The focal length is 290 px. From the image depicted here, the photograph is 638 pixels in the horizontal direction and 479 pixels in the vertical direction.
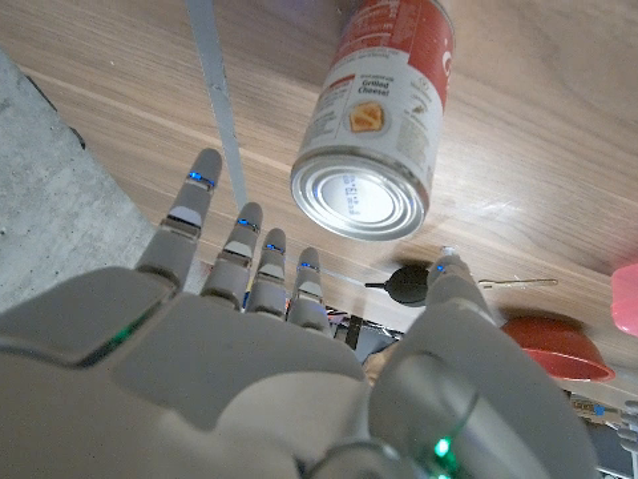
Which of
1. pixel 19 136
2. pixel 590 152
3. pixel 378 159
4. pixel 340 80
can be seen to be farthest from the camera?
pixel 19 136

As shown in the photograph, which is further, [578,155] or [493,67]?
[578,155]

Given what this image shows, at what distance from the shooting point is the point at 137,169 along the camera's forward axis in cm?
42.2

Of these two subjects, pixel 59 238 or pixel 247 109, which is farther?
pixel 59 238

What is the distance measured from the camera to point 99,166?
45.0cm

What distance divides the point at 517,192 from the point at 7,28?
45.3cm

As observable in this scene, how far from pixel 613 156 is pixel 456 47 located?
0.419ft

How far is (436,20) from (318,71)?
82 mm

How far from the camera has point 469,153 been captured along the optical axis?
0.736ft

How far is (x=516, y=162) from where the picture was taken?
0.717 feet

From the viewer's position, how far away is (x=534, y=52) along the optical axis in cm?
15.7

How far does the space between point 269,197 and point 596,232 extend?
0.330 m

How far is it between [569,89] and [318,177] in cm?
15.5

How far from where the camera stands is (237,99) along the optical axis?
0.249 meters

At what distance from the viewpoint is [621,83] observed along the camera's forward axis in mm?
156

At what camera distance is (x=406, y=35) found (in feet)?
0.460

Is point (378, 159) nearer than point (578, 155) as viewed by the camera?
Yes

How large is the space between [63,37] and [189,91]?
107 mm

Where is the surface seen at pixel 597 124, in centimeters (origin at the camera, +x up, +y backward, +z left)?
(6.4, -17.8, -16.9)

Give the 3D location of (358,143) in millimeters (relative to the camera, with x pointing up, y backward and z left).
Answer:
(36, -121, -16)

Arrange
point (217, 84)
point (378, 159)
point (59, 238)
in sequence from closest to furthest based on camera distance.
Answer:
point (378, 159), point (217, 84), point (59, 238)

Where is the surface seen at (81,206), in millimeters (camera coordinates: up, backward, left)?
(44, -444, 353)

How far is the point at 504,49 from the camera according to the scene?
16.0cm
